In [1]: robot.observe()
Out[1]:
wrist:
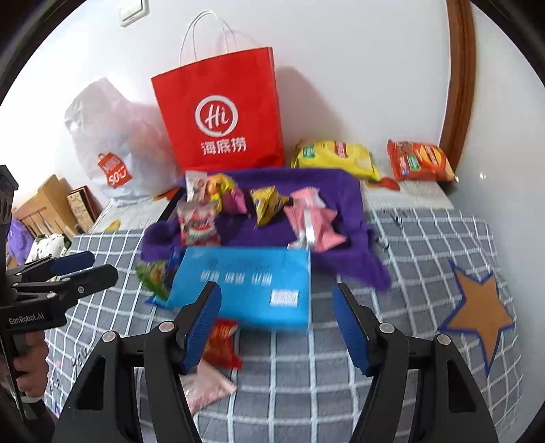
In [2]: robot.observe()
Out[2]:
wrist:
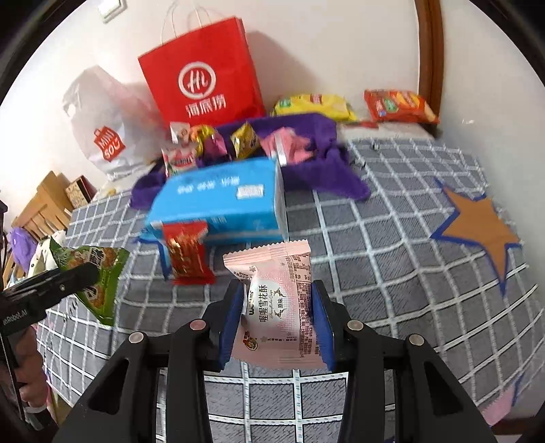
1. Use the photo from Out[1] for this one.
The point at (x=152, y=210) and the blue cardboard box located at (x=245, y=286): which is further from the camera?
The point at (x=152, y=210).
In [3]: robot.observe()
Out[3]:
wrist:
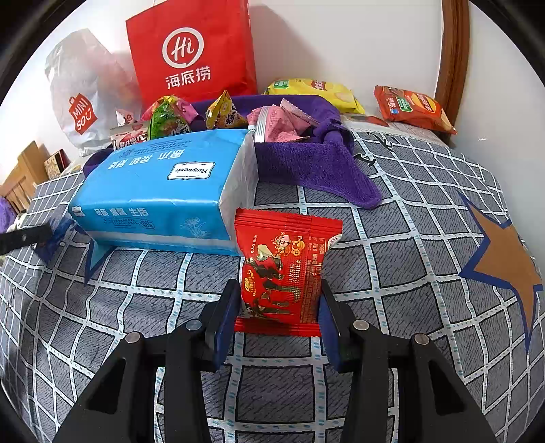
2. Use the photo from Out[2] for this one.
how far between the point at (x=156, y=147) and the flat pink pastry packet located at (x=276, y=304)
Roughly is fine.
Roughly 512 mm.
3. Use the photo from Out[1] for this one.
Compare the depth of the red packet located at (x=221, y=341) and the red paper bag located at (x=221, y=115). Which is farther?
The red paper bag.
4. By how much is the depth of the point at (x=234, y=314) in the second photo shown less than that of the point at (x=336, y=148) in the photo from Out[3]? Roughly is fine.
69 mm.
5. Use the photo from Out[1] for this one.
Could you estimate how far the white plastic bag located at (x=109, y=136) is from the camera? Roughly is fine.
Roughly 291 mm.
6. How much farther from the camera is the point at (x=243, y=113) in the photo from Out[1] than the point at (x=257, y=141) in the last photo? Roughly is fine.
148 mm.
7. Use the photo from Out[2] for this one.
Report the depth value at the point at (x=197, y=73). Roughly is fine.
Roughly 313 mm.
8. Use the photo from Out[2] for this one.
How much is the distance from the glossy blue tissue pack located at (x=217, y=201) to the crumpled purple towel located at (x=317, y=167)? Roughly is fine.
Roughly 128 mm.
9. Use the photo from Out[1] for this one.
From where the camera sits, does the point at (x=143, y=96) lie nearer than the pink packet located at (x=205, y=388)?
No.
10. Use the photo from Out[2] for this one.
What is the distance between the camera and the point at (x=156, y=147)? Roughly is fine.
Roughly 433 mm.
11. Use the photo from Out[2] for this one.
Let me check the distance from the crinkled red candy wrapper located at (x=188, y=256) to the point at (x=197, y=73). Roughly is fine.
Roughly 370 mm.
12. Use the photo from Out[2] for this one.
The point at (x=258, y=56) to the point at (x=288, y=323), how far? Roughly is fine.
Roughly 548 mm.
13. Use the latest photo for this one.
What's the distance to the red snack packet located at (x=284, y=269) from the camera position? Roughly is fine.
Roughly 100 mm.
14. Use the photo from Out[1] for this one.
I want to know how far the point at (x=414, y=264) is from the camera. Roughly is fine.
Roughly 255 mm.
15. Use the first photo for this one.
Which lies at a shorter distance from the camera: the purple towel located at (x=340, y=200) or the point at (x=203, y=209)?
The point at (x=203, y=209).
